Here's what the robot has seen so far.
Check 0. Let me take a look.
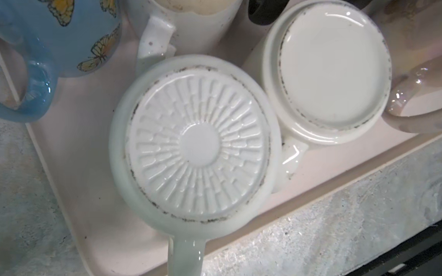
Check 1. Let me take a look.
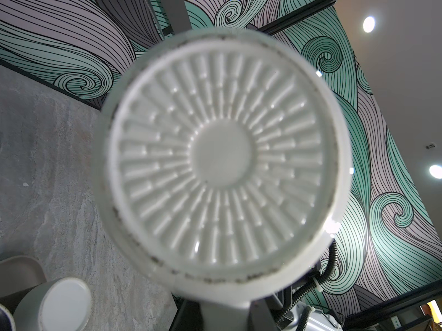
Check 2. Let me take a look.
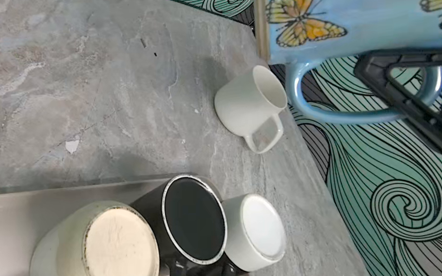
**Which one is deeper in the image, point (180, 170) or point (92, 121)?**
point (180, 170)

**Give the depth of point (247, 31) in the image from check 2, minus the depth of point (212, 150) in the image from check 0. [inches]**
28.1 in

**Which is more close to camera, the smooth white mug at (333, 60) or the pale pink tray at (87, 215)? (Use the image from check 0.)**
the smooth white mug

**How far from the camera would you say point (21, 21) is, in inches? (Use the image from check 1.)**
15.4 in

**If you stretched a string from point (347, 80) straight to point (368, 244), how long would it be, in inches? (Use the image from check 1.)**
22.4 in

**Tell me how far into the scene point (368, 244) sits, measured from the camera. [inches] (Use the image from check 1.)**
25.7 in

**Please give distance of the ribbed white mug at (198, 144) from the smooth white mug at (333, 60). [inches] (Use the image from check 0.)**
3.6 in

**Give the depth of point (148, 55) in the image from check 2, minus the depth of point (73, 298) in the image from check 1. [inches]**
11.3 in

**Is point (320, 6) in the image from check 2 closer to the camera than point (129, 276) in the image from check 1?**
yes

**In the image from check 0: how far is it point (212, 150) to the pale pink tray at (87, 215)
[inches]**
5.0 in

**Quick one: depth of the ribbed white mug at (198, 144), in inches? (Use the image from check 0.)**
5.1 in

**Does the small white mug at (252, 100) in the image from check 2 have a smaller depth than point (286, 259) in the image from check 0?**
no

